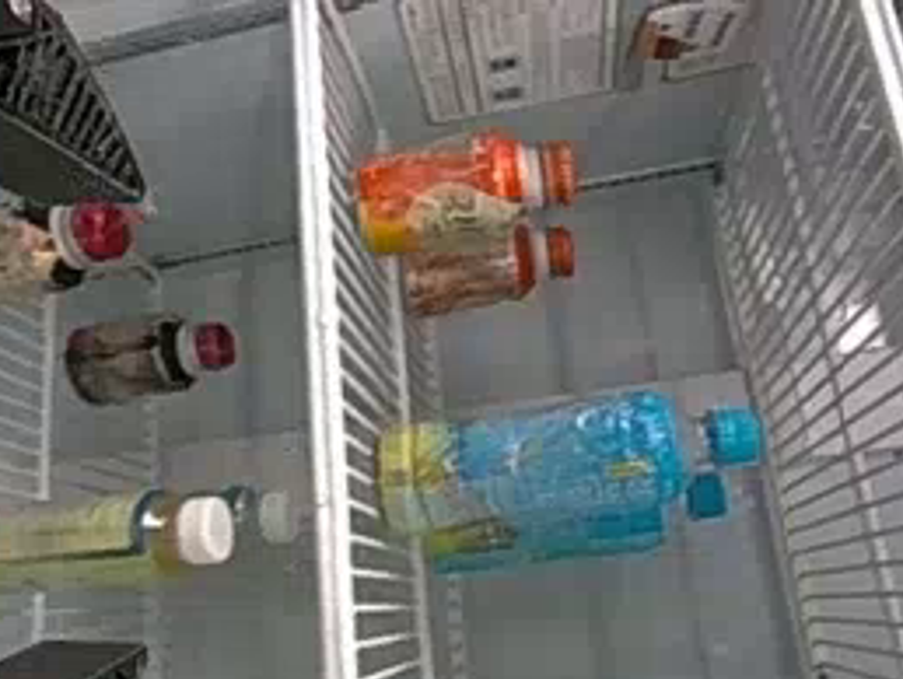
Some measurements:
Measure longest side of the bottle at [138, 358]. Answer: 13.3cm
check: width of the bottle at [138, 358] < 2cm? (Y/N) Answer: N
